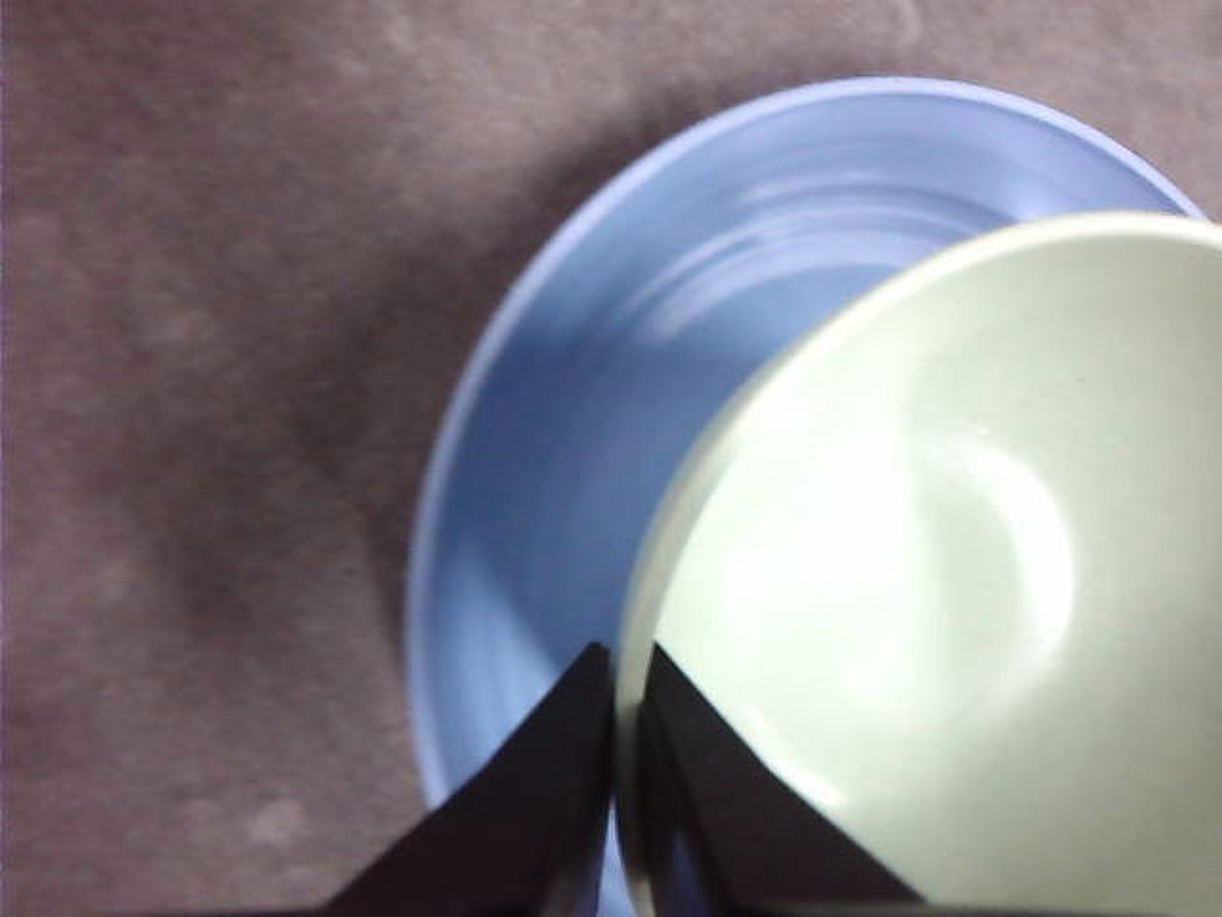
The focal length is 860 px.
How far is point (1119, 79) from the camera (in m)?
0.21
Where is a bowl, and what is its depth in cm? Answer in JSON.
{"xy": [930, 568], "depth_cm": 15.9}
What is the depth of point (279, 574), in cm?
15.9
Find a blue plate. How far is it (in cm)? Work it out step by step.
Pixel: (778, 209)
Edge pixels: (410, 580), (1030, 101)
Apparent size = √((1030 − 410)² + (580 − 101)²) = 783 px
Physical size ≈ 14.9 cm
Distance from the camera = focal length × physical size / apparent size = 860 × 14.9 / 783 = 16.4 cm
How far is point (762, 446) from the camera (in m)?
0.14
